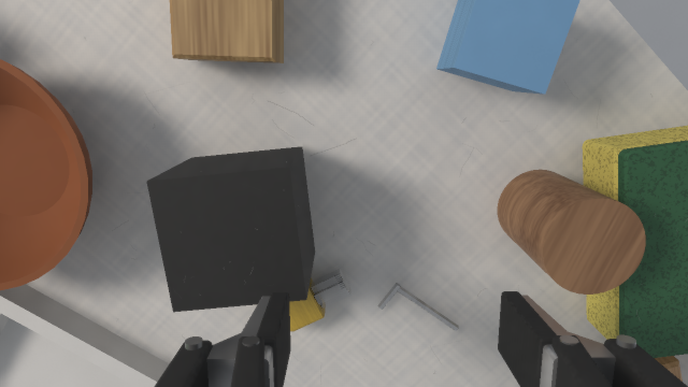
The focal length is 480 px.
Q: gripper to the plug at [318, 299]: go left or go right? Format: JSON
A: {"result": "left"}
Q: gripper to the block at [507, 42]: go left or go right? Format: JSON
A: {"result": "right"}
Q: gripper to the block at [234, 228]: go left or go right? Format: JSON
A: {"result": "left"}
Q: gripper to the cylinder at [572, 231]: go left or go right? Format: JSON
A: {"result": "right"}
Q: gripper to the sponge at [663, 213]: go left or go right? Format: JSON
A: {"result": "right"}
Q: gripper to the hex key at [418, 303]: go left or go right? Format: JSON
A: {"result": "right"}
